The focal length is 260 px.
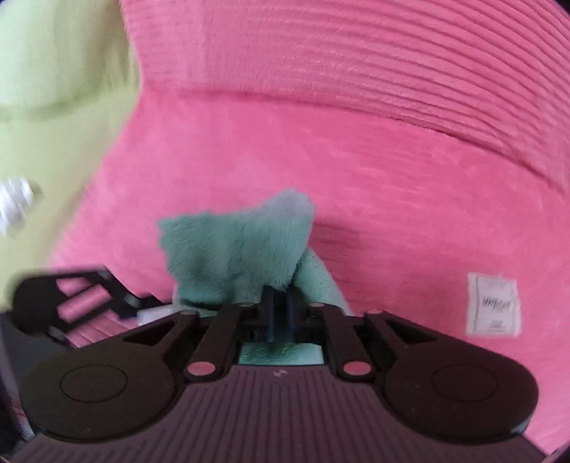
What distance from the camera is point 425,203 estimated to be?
0.280m

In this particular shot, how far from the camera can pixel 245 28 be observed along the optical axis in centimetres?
29.3

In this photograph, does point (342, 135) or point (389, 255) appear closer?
point (389, 255)

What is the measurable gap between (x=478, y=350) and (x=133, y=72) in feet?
2.047

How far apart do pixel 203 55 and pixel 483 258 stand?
1.556 feet

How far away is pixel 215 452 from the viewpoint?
33 millimetres

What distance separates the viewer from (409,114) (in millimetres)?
344

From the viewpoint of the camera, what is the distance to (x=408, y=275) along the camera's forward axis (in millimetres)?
241

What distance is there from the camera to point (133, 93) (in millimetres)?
454

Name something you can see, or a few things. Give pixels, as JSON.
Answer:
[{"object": "mint-green fleecy cloth", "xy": [242, 245]}]

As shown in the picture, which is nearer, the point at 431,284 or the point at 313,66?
the point at 431,284

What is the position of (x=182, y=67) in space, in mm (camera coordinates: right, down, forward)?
(-158, -273, 363)

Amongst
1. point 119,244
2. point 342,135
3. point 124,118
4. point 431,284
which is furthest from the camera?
point 124,118

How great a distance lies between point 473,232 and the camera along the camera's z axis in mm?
257

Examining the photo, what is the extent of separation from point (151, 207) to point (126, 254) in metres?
0.066

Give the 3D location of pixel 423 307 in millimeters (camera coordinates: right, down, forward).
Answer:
(140, 72, 223)

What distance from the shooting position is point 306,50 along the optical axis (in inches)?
12.08

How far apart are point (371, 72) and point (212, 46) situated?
236 millimetres
